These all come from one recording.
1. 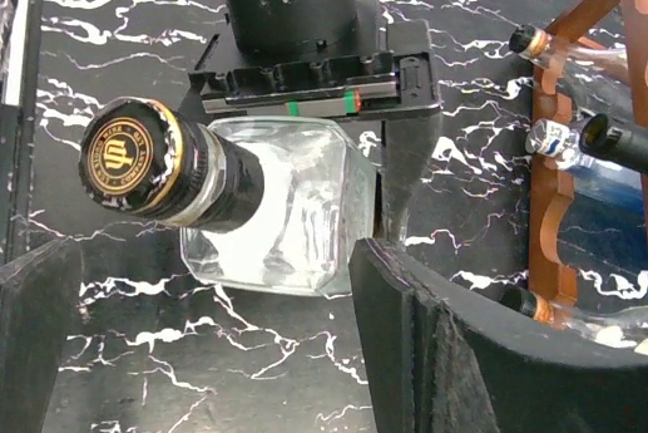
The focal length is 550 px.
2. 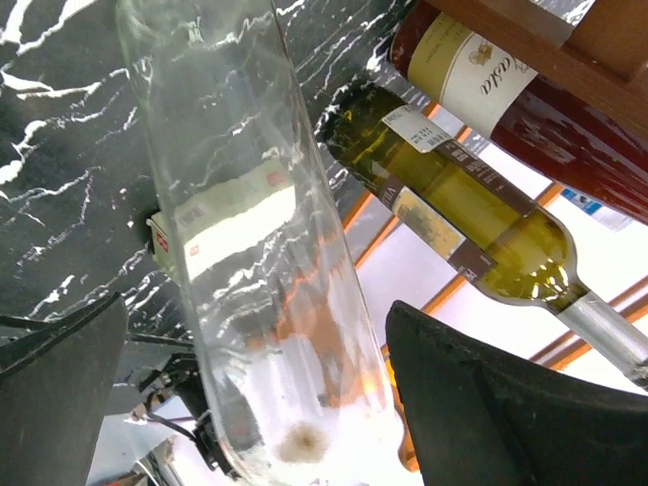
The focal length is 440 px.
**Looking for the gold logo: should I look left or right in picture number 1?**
Left.

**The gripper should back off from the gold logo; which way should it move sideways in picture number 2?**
Left.

